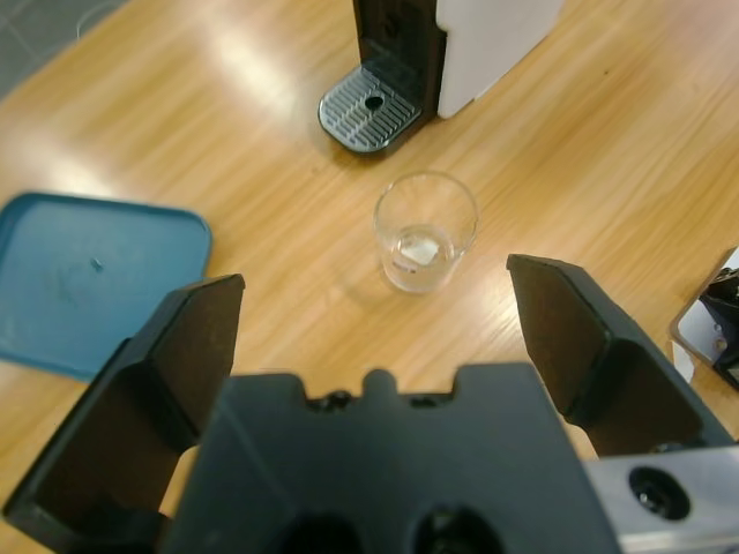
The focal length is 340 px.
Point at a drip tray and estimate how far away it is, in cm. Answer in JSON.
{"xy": [363, 112], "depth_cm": 32.4}
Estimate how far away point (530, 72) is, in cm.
35.4
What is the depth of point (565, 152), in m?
0.33
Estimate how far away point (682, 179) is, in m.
0.32
